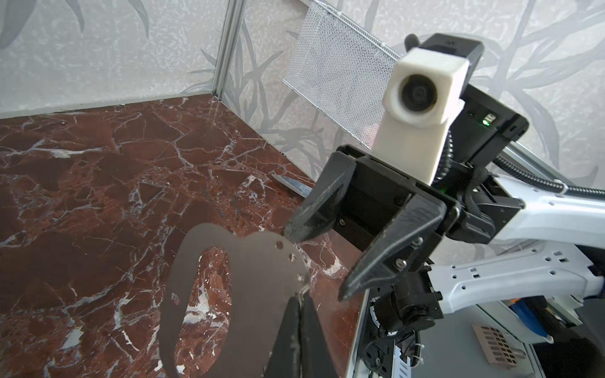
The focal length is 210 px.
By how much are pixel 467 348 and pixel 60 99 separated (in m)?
1.067

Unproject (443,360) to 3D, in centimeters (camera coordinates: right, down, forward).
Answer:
(31.7, 35.9, 47.2)

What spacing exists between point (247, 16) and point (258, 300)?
77.2 centimetres

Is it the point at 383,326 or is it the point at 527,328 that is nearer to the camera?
the point at 383,326

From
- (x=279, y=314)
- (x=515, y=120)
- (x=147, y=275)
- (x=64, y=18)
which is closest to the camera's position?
(x=279, y=314)

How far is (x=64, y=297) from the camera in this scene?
0.263m

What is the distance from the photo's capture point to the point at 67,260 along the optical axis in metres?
0.287

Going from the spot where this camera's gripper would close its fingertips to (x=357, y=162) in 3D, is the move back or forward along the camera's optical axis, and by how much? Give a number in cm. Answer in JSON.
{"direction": "forward", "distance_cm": 7.2}

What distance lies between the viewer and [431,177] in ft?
0.511

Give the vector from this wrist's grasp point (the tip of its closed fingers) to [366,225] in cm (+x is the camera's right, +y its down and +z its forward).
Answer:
(5.6, -2.2, 8.6)

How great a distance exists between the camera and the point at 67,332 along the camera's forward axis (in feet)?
0.811

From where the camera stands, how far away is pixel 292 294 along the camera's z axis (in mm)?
98

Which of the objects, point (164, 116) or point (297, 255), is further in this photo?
point (164, 116)

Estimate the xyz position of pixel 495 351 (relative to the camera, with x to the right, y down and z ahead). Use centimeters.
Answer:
(50.0, 39.4, 54.6)

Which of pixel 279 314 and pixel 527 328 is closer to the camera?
pixel 279 314

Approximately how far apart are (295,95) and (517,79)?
53.7cm

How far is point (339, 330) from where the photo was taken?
405 millimetres

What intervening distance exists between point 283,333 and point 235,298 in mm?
39

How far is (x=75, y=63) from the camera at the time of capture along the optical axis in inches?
16.83

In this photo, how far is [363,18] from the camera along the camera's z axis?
53.1cm

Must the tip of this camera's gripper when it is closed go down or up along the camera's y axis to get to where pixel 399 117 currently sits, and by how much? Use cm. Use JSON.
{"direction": "up", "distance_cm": 9.4}

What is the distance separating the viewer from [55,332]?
24.3 cm

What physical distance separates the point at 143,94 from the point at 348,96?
1.824 ft

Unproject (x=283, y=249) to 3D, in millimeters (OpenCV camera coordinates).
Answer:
(-9, 27, 102)

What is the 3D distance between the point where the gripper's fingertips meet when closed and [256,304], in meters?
0.021

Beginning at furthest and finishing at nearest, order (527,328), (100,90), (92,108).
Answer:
(527,328) > (100,90) > (92,108)

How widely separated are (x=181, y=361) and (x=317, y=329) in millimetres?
308
